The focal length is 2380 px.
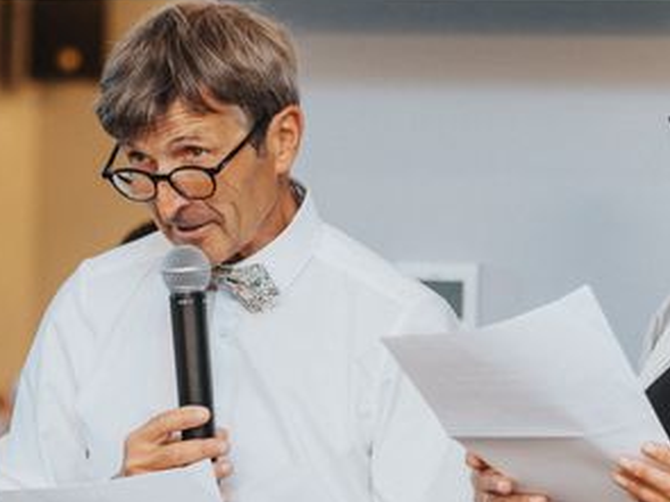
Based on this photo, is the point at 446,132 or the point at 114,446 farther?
the point at 446,132

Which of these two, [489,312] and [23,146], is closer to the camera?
[489,312]

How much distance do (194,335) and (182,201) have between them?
181 millimetres

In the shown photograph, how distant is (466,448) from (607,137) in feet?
4.50

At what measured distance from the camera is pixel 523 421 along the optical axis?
94.7 inches

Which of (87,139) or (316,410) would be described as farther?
(87,139)

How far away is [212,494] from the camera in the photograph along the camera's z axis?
2.38m

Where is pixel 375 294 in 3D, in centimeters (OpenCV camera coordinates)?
(5, 5, 276)

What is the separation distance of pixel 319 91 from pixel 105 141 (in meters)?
9.83

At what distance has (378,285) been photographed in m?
2.77

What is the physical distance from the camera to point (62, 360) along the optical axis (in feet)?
9.23

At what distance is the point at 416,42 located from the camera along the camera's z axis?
3.94 meters

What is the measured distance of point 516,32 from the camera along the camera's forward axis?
12.8ft

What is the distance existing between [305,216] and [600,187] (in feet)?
3.79

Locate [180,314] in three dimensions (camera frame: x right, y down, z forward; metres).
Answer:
(-0.17, 0.07, 2.54)

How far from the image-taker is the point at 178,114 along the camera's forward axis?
2648 mm

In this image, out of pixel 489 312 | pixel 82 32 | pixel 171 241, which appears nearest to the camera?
pixel 171 241

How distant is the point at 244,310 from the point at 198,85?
0.89ft

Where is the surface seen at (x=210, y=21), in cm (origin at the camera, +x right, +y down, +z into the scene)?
(-14, -26, 269)

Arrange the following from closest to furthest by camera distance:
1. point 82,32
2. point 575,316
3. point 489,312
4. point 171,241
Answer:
point 575,316 → point 171,241 → point 489,312 → point 82,32

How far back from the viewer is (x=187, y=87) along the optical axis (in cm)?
265

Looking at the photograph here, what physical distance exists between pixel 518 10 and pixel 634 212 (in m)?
0.38

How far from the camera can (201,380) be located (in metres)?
2.54
